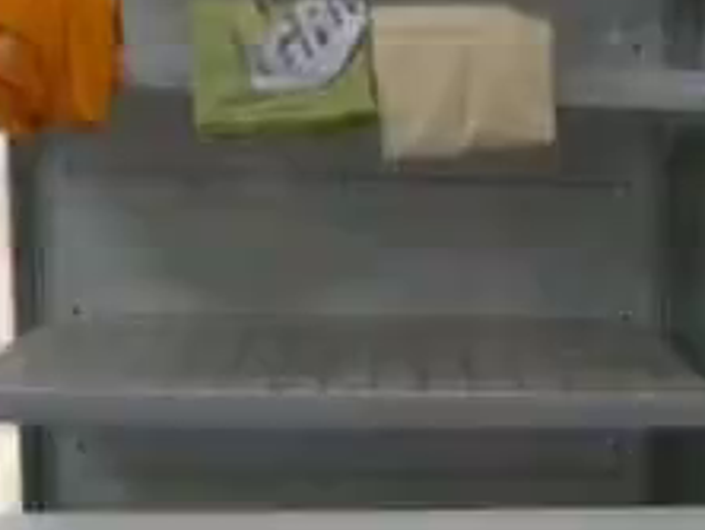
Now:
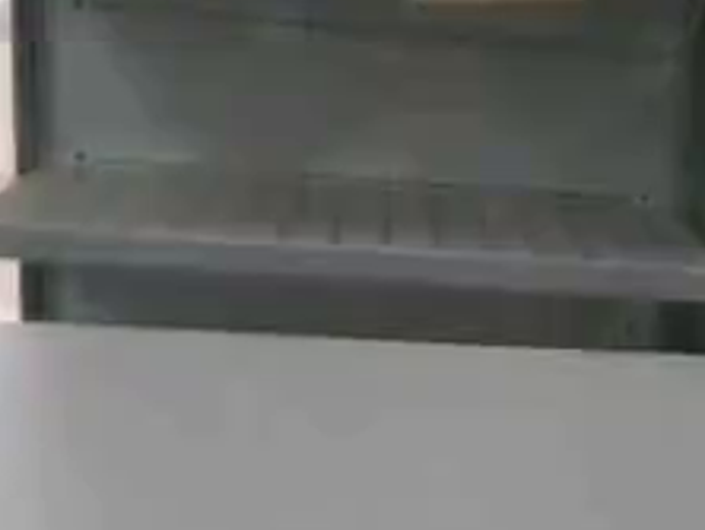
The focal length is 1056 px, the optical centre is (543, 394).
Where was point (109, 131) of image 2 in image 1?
[103, 287]
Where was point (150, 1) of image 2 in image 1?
[140, 163]
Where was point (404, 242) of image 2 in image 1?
[390, 386]
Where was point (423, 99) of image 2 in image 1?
[406, 240]
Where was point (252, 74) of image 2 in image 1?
[240, 226]
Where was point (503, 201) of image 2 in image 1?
[487, 334]
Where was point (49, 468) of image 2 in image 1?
out of view
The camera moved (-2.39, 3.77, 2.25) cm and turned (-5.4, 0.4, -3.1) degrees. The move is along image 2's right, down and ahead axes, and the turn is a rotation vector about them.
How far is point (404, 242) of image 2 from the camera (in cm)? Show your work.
In image 1: (390, 386)
Lens distortion: small
Corrected for the turn = (390, 386) rotated by (5.4, -0.4, 3.1) degrees = (385, 278)
Shift in y = 278 - 242 = 36 px
Pixels from centre = 278 - 394 = -116 px
Depth = (focal length * move down - pixels from centre * move ahead) / shift = (1056 * 3.77 - (-116) * 2.25) / 36 = (3981.12 - (-261)) / 36 = 4242.12 / 36 = 117.8 cm
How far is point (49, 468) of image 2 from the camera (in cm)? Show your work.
In image 1: out of view, so can't triangulate
Depth: about 43.3 cm
